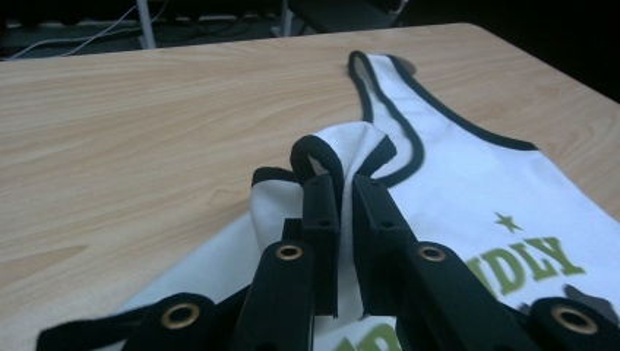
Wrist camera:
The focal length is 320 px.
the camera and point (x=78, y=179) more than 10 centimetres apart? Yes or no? yes
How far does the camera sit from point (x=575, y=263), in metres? 0.196 metres
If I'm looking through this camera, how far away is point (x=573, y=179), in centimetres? 27.0 centimetres
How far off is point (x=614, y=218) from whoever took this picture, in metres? 0.243 metres
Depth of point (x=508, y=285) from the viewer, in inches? 7.0 inches
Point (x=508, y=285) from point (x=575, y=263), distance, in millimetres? 57 millimetres
